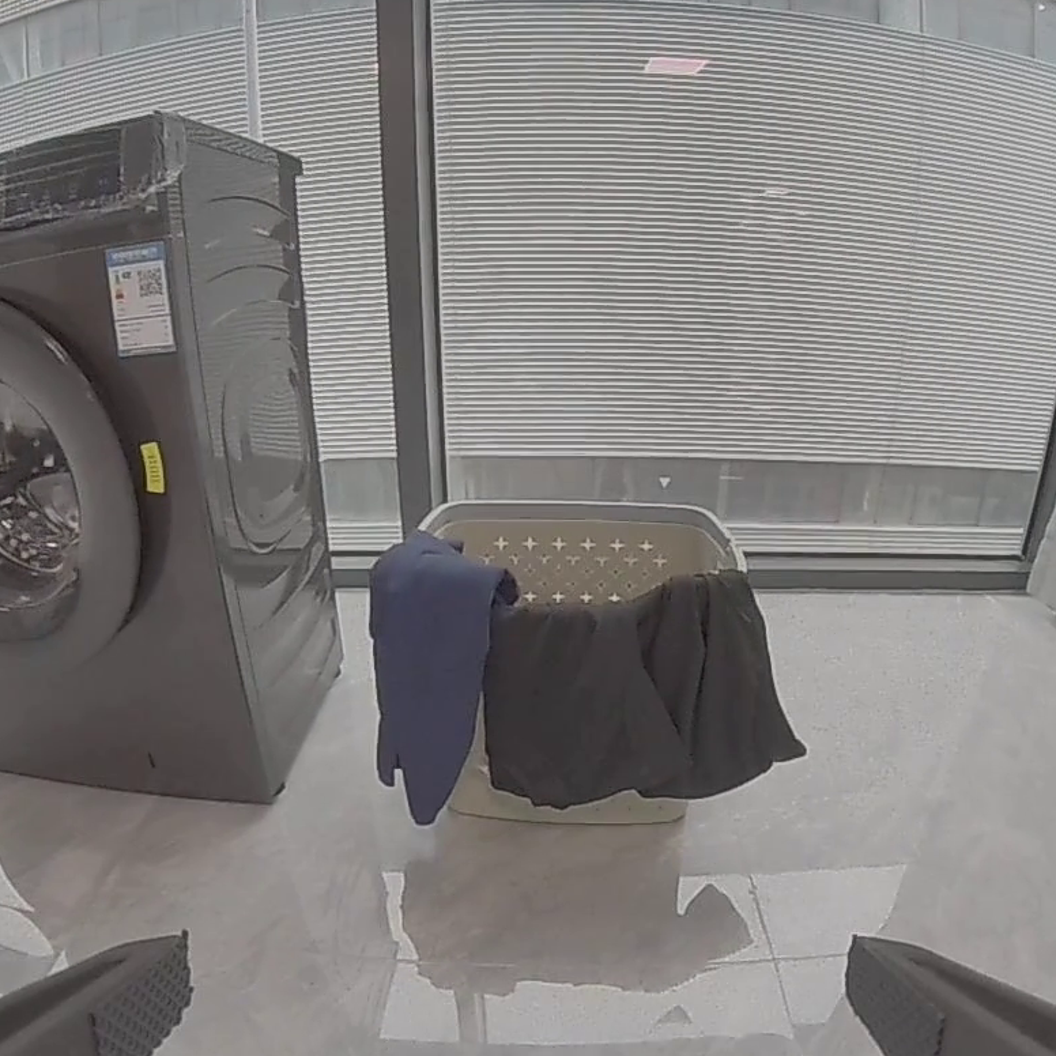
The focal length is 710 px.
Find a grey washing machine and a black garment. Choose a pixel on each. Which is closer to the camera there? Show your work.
Grey washing machine: at (57, 340), depth ≈ 64.6 cm
Black garment: at (648, 696), depth ≈ 72.6 cm
Compare the depths: 64.6 < 72.6
Closer to the camera: grey washing machine
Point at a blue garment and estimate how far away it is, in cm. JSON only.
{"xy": [430, 594], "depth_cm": 71.6}
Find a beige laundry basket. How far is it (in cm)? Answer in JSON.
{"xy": [565, 550], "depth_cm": 97.4}
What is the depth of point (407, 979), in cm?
67.9
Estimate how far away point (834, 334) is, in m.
1.349
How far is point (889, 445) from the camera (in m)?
1.443
